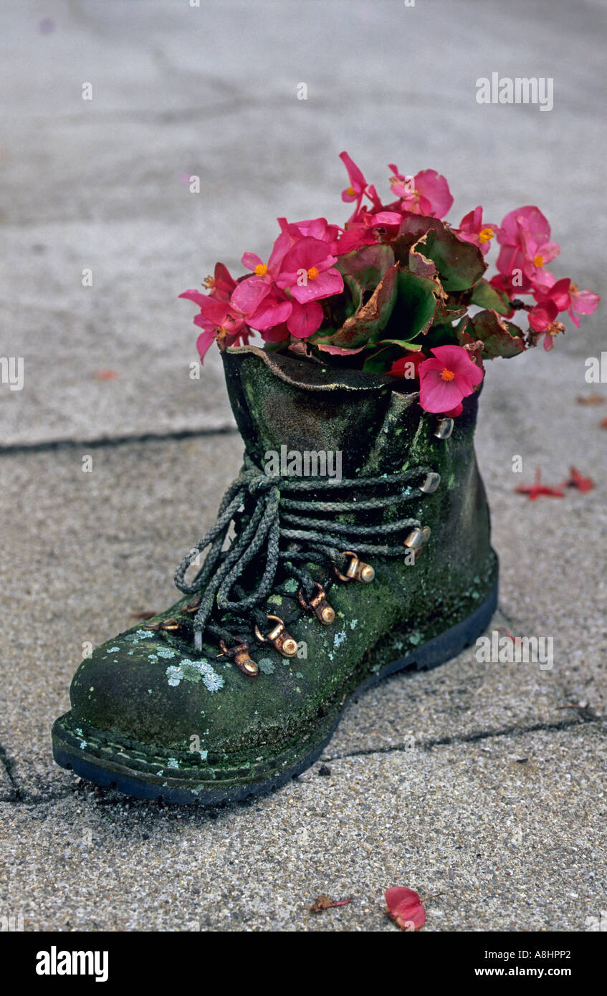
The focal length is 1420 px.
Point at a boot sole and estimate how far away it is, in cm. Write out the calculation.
Pixel: (279, 776)
Opposite edges: (94, 782), (494, 608)
Span in the image = √((494 - 94)² + (782 - 608)²) = 436 px
Actual span ≈ 22.0 cm
Depth = focal length · actual span / span in the image = 1420 · 22.0 / 436 = 71.7 cm
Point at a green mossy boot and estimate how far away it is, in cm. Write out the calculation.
Pixel: (292, 590)
Opposite edges: (129, 793), (476, 395)
Span in the image = √((476 - 129)² + (793 - 395)²) = 528 px
Actual span ≈ 28.2 cm
Depth = focal length · actual span / span in the image = 1420 · 28.2 / 528 = 75.8 cm
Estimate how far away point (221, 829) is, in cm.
72.6
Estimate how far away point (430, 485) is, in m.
0.778
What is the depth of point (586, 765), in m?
0.781
